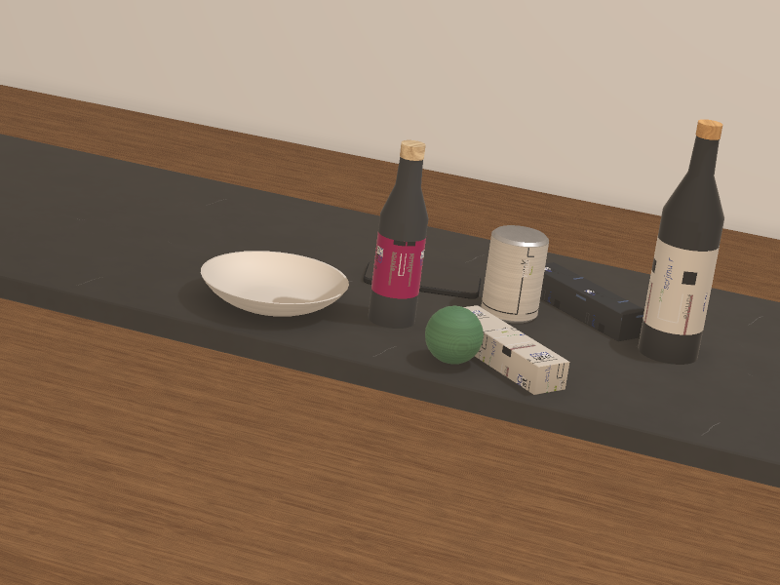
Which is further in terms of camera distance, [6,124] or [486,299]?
[6,124]

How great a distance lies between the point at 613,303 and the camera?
225.7 cm

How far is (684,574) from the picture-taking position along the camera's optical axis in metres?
3.504

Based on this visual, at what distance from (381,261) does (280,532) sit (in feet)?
4.644

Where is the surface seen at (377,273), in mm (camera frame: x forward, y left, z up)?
(2178, 15, 24)

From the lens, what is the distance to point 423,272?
7.777ft

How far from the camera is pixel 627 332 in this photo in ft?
7.350

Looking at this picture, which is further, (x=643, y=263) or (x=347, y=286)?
(x=643, y=263)

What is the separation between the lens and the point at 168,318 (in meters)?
2.141

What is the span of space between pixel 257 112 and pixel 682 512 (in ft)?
9.119

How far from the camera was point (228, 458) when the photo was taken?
3.749m

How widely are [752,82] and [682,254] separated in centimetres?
355.6

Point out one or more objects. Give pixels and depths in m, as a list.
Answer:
- box (591, 303): 2.269 m

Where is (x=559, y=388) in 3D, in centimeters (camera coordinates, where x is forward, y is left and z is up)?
(206.4, -19.9, -11.3)

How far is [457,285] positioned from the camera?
2.340 m

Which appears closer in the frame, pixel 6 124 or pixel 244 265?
pixel 244 265

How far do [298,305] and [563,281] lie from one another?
0.386m

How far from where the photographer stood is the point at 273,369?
13.861ft
